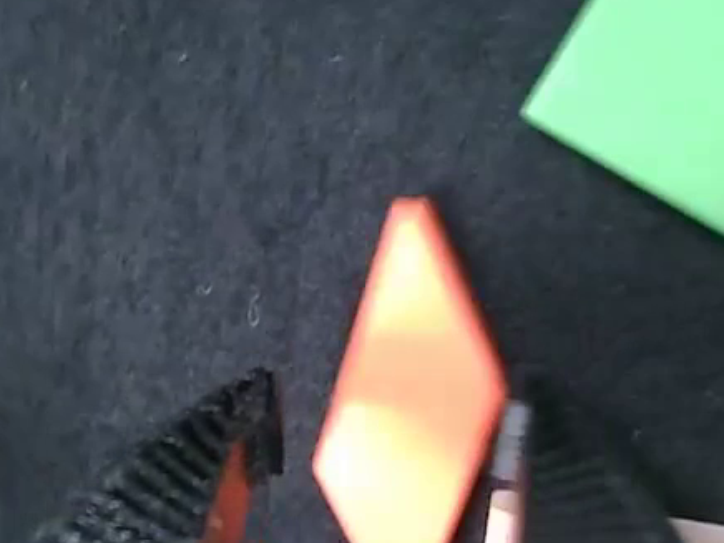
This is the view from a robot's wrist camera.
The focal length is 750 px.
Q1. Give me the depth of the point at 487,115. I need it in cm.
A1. 12.6 cm

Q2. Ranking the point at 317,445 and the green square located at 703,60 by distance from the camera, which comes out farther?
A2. the point at 317,445

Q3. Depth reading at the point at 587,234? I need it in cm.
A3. 12.5 cm

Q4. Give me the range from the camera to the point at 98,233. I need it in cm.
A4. 14.6 cm

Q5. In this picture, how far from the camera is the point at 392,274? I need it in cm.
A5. 12.7 cm

